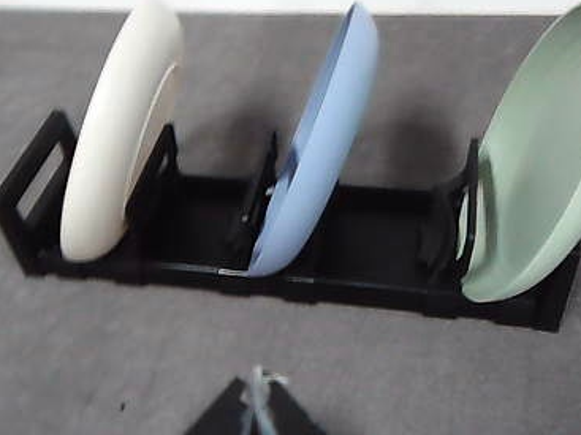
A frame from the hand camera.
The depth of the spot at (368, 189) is 57.5 cm.
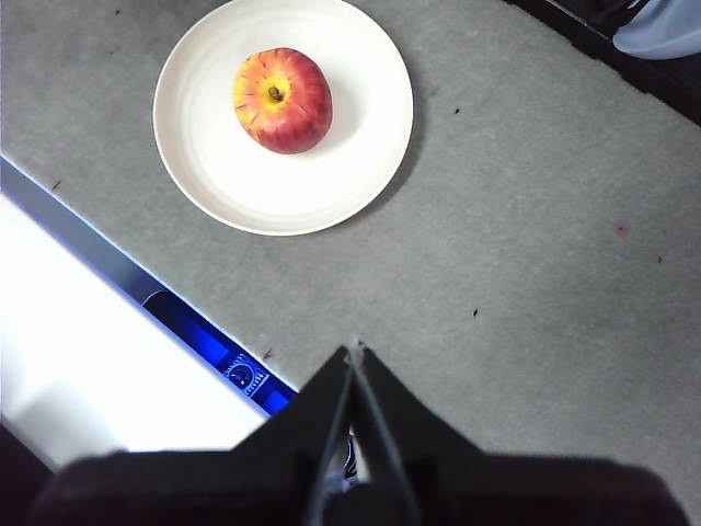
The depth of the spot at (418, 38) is 41.6 cm.
